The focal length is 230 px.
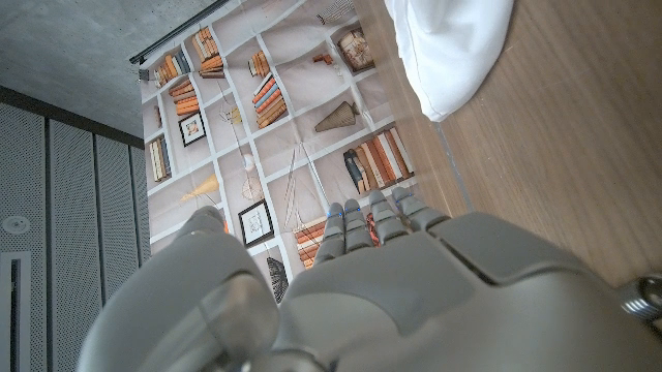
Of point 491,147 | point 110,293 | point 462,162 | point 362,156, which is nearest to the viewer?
point 491,147

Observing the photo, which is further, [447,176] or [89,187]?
[89,187]

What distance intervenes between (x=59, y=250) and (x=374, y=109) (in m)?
1.507

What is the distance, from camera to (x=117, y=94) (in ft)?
4.065

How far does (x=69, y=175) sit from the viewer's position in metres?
1.180

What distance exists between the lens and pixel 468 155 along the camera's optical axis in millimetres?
289

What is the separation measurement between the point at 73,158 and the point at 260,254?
131.7cm

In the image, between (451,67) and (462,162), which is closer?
(451,67)

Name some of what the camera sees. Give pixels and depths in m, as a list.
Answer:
- cloth (451, 53): 0.209 m

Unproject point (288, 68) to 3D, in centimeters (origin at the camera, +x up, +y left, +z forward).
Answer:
(37.4, 12.5, 75.6)

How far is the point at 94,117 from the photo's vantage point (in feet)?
4.352

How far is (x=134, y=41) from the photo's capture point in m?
1.025

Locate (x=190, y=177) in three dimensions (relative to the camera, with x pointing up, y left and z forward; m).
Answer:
(0.047, 0.455, 0.775)

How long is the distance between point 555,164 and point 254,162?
681 millimetres

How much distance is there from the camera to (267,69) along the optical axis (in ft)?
2.537

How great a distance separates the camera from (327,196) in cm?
63.9

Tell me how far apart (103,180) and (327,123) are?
1.428m

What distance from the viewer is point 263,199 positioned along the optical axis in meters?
0.686
